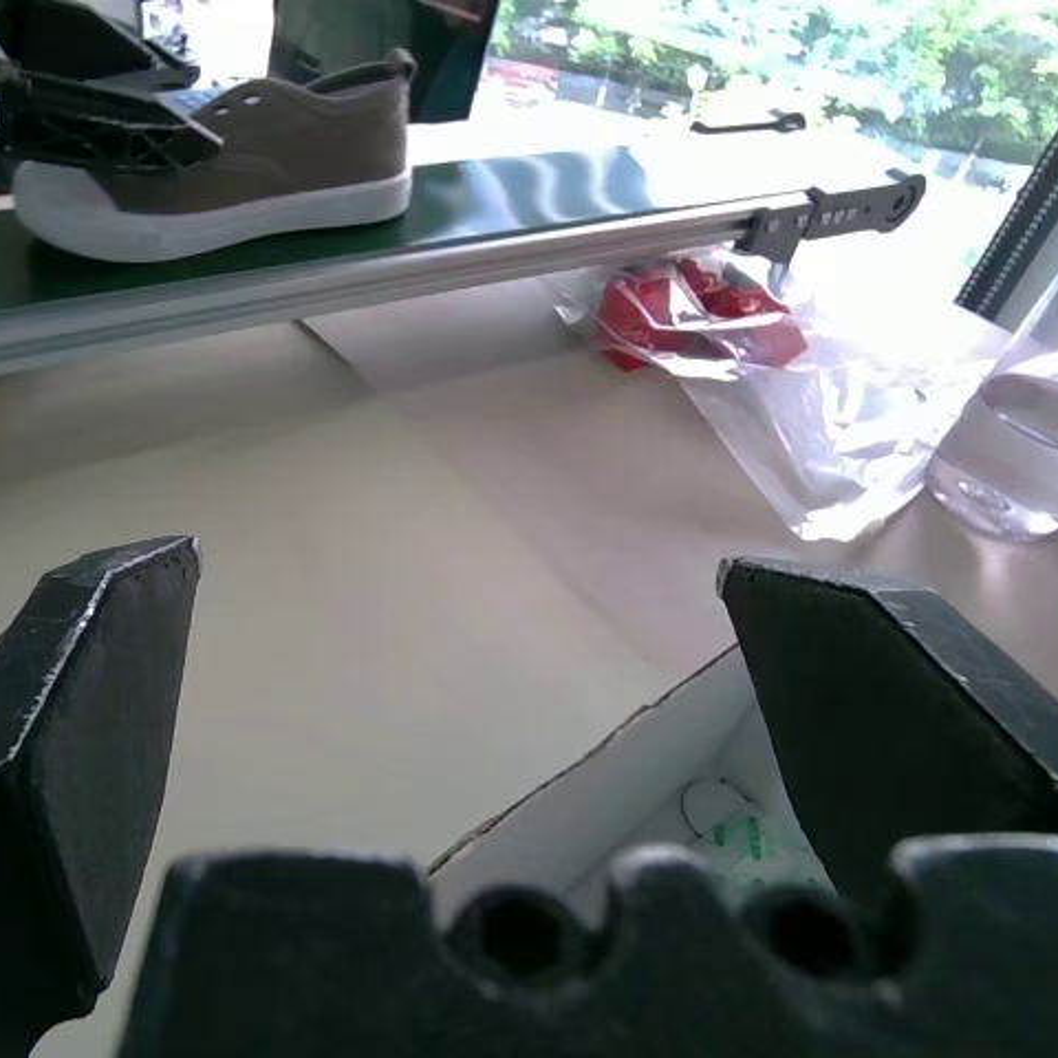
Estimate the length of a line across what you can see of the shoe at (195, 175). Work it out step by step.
Actual size ≈ 15.9 cm
Opposite edges: (16, 213), (407, 131)
Size in pixels = √((407 − 16)² + (213 − 131)²) = 400 px
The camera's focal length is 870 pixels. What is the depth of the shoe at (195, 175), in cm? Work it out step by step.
Distance = focal length × actual size / size in pixels = 870 × 15.9 / 400 = 34.6 cm
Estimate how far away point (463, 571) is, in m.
0.327
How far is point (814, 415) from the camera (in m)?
0.411
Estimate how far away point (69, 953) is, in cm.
6.5
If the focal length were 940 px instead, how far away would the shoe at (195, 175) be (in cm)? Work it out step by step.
Distance = focal length × actual size / size in pixels = 940 × 15.9 / 400 = 37.4 cm
